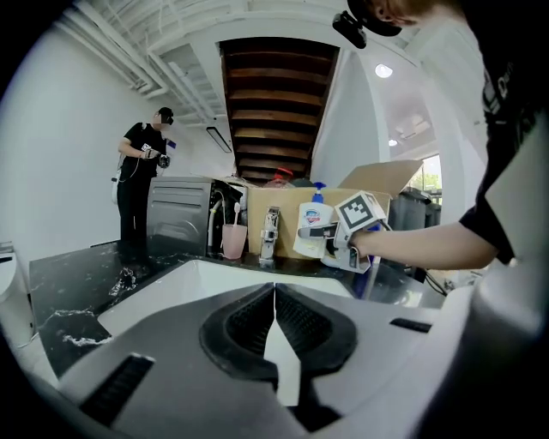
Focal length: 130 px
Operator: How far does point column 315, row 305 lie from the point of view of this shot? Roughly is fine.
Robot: about 7 centimetres
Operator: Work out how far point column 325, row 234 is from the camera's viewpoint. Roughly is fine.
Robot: about 28 centimetres
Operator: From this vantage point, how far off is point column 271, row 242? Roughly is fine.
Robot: about 40 centimetres
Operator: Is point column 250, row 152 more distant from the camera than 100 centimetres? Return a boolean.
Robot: true
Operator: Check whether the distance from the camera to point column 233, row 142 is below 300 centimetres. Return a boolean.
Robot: true
